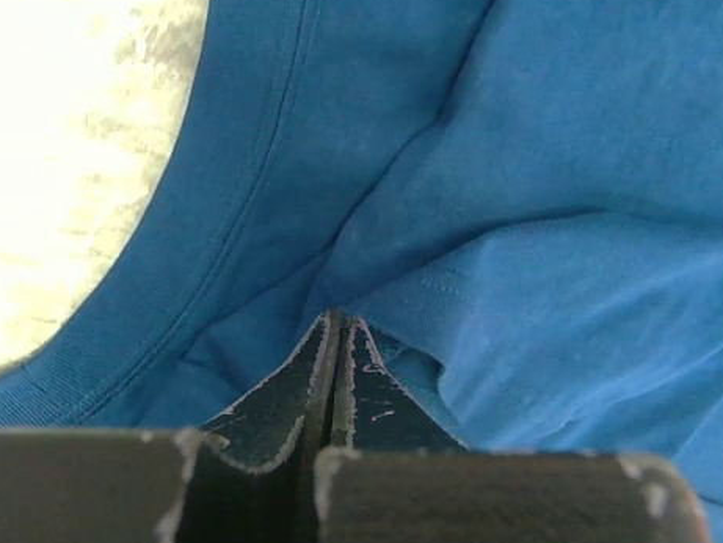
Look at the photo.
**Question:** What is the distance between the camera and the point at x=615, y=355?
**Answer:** 8.0 in

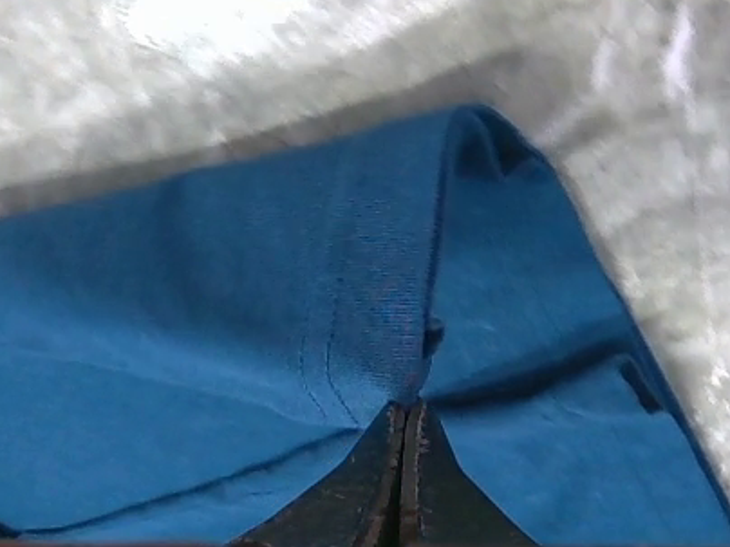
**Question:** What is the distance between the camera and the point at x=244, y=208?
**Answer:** 7.7 in

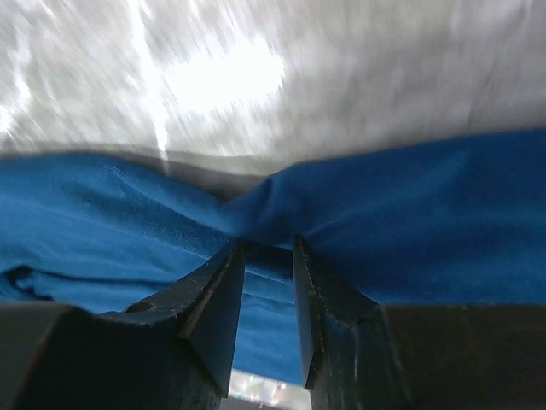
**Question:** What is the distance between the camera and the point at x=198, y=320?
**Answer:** 3.0 in

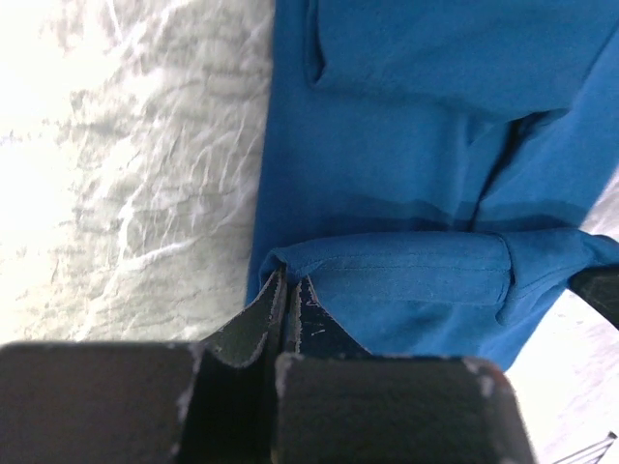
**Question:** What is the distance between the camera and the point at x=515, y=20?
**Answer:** 5.7 in

